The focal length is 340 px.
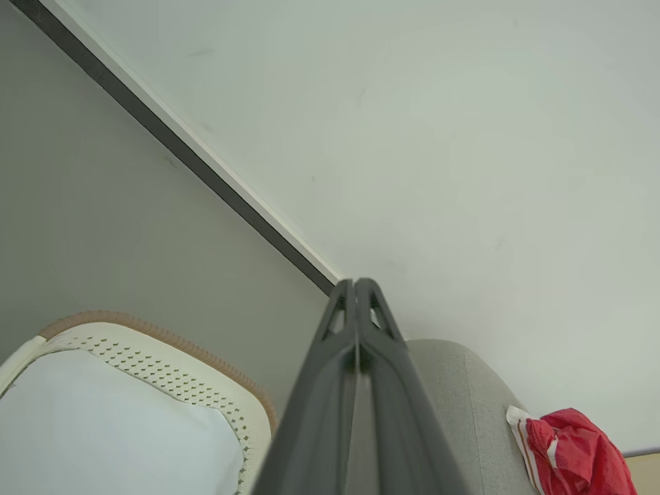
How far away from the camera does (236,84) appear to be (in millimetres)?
594

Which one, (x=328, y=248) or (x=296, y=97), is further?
(x=328, y=248)

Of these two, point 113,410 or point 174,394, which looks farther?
point 174,394

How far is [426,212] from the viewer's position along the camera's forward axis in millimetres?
695

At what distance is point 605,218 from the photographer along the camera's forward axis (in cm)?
63.3

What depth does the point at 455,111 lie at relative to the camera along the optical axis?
1.841ft

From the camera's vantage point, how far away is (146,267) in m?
0.56

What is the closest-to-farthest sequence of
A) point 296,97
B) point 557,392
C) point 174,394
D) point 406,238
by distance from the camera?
point 174,394
point 296,97
point 406,238
point 557,392

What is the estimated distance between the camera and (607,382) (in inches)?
38.06

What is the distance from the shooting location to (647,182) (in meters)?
0.57

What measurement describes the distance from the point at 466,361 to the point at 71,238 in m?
0.67

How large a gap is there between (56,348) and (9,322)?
0.11 m

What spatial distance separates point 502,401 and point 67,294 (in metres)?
0.71

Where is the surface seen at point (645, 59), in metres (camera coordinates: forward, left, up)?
(0.464, -0.473, 0.284)

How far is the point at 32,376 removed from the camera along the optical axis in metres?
0.34

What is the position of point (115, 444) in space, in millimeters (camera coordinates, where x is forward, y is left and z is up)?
(375, 245, -225)

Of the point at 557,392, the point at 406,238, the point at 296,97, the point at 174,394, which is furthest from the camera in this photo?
the point at 557,392

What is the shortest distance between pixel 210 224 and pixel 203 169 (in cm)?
11.5

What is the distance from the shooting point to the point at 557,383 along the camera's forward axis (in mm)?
1007

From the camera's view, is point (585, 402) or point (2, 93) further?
point (585, 402)

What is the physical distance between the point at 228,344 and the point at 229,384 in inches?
7.59

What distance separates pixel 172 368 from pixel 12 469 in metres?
0.16

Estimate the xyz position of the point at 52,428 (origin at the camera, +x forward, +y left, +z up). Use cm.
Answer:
(33.7, 28.5, -18.6)
